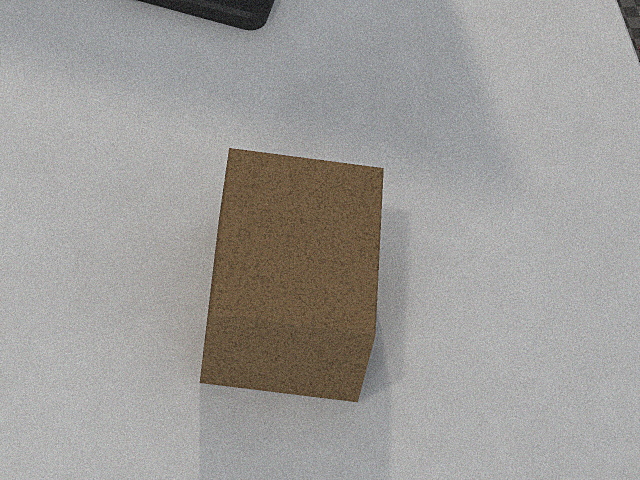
What depth would a depth sensor at the camera report for the box at x=294, y=276, in mm? Reply in plain English. Answer: The camera is separated from the box at x=294, y=276 by 753 mm.
What distance is the surface at x=245, y=288 from the camera at, in mm? Reply in plain English. Answer: The camera is separated from the surface at x=245, y=288 by 746 mm.
Measure the surface at x=223, y=301 to the surface at x=264, y=231, straight line. [mm] Reply in plain English. Answer: The surface at x=223, y=301 and the surface at x=264, y=231 sit about 40 mm from each other.
What is the distance between the camera and the surface at x=175, y=0, in mm? Reply in plain English. Answer: The camera sees the surface at x=175, y=0 at a depth of 895 mm.
Estimate depth: the surface at x=264, y=231. [mm] Reply in plain English. Answer: The surface at x=264, y=231 sits 765 mm from the camera.
